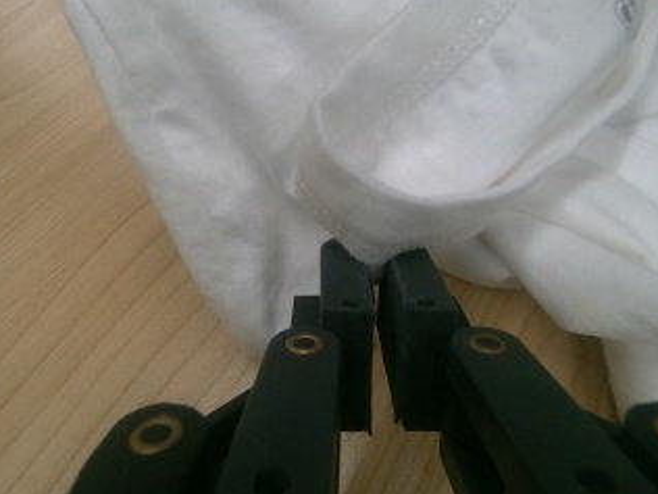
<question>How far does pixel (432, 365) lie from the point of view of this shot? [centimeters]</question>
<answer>7.8 centimeters</answer>
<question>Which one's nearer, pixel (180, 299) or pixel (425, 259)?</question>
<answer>pixel (425, 259)</answer>
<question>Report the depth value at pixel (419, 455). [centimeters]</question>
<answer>10.4 centimeters</answer>
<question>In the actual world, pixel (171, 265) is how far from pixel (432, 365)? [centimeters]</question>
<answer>8.8 centimeters</answer>
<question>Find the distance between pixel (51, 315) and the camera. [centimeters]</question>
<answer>13.2 centimeters</answer>
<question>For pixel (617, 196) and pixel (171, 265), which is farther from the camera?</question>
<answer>pixel (171, 265)</answer>
